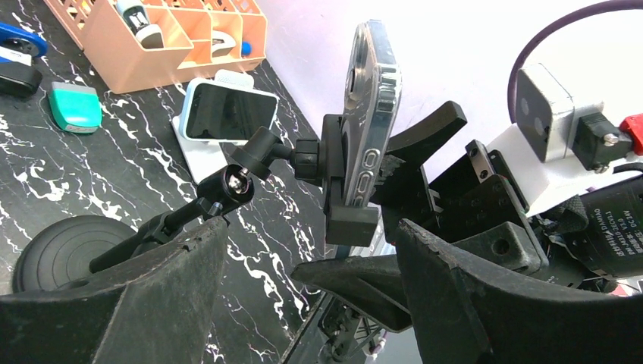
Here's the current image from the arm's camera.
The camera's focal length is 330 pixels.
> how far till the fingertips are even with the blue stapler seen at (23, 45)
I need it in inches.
9.8 in
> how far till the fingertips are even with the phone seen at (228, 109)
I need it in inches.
10.4 in
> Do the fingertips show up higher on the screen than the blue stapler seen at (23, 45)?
no
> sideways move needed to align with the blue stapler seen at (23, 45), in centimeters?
30.6 cm left
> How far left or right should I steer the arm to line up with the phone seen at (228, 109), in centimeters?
11.0 cm left
